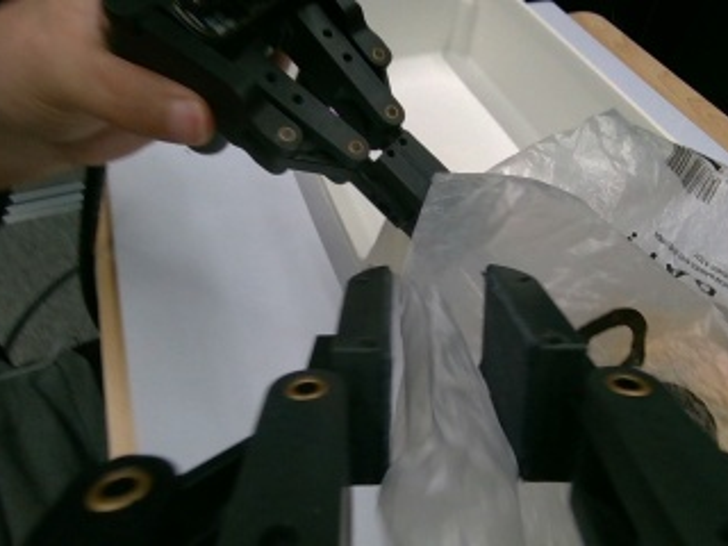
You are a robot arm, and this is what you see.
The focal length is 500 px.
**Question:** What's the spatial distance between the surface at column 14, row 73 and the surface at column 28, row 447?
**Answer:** Approx. 240 millimetres.

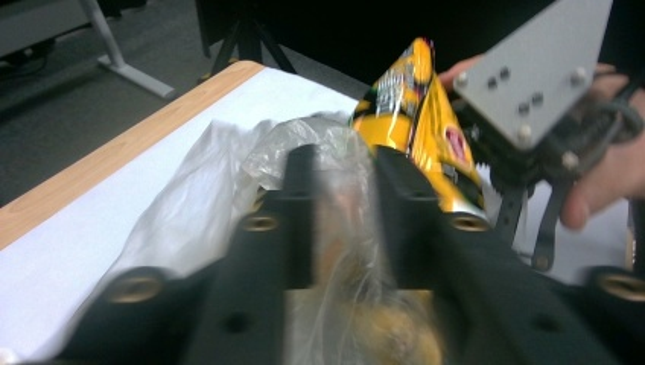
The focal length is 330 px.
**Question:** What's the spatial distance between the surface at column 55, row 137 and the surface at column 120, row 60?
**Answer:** Approx. 501 millimetres.

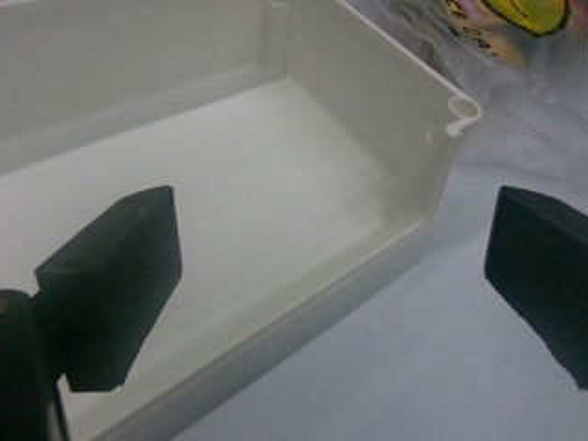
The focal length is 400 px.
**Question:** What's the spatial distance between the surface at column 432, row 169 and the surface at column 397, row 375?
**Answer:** Approx. 112 millimetres.

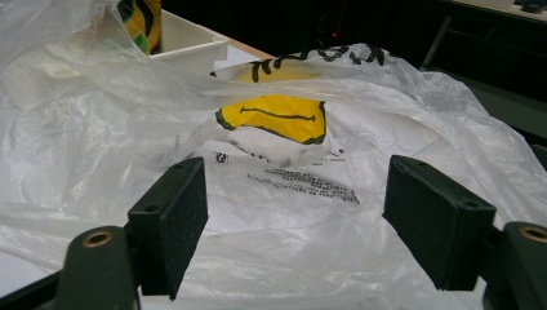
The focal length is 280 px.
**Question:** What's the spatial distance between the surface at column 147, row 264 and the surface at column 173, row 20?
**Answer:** Approx. 413 millimetres.

